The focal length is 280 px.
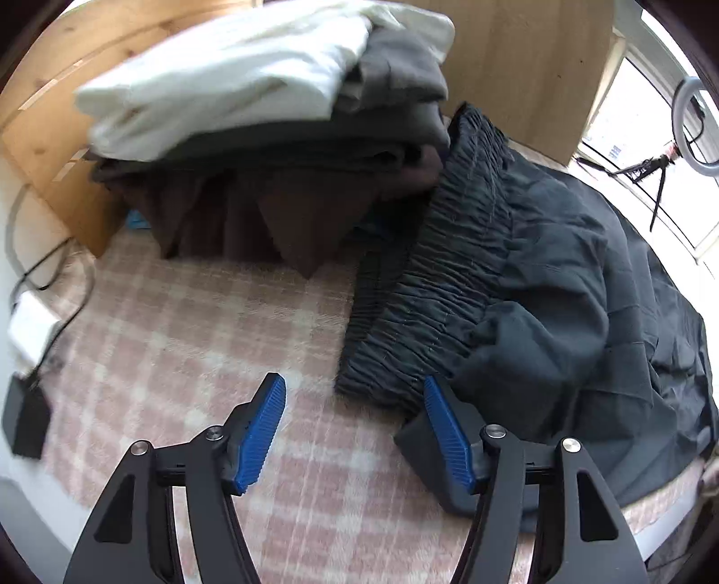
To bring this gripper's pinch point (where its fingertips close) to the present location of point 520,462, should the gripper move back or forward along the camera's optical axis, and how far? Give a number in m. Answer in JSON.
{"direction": "back", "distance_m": 0.077}

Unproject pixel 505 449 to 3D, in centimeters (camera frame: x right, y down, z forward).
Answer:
(4.1, 4.1, 6.0)

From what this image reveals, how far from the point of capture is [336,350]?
16.8cm

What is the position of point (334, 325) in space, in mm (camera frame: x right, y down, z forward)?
(-14, 15, 176)

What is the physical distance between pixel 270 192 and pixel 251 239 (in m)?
0.040

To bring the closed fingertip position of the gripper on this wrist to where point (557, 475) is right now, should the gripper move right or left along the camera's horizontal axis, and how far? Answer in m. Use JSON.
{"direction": "right", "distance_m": 0.057}

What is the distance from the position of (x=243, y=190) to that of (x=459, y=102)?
367 mm

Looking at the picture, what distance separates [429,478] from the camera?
0.409 ft

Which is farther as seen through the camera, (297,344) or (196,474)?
(297,344)

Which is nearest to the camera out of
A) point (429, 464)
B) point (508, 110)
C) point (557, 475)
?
point (557, 475)

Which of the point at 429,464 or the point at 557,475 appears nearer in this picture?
the point at 557,475

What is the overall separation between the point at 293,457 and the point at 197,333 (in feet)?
0.337

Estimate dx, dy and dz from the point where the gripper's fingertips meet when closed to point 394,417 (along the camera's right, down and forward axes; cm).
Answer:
(2.2, 3.3, 2.1)

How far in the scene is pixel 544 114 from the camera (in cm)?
29.0

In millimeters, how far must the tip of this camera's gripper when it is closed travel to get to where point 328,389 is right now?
35

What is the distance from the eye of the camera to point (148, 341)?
0.512 feet

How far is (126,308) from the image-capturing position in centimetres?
16.5

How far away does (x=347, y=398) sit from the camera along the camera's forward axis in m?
0.155

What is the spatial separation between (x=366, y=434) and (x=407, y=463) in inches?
1.18

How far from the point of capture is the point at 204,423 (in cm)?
13.8

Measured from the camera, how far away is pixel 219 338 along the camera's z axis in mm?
164

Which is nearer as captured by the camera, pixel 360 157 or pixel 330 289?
pixel 360 157

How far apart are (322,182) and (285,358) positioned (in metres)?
0.105

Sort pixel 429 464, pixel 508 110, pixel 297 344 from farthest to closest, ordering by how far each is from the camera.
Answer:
pixel 508 110
pixel 297 344
pixel 429 464

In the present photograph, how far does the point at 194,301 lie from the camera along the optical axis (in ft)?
0.574

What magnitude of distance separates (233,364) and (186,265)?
0.094 m

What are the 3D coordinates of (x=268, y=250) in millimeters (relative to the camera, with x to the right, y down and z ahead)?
(-59, -34, 177)
